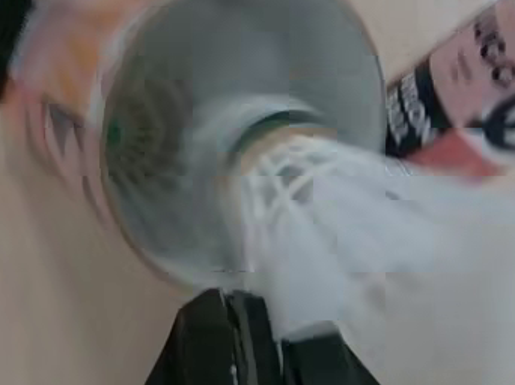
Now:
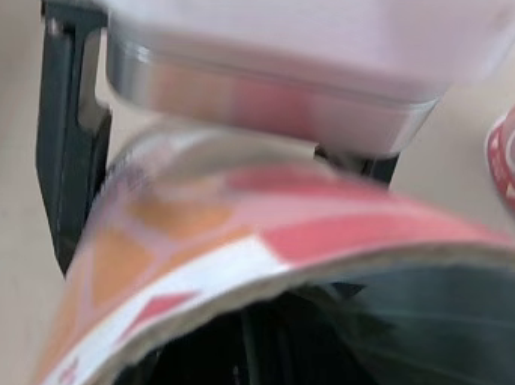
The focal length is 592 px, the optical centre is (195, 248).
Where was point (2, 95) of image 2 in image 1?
out of view
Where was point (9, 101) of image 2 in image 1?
out of view
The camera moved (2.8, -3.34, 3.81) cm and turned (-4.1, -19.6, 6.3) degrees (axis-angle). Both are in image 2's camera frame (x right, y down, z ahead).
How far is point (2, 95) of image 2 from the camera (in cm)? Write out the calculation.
Match in image 1: out of view, so can't triangulate
Depth ≈ 20.3 cm
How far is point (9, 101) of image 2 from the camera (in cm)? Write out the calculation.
Match in image 1: out of view, so can't triangulate
Depth ≈ 20.3 cm
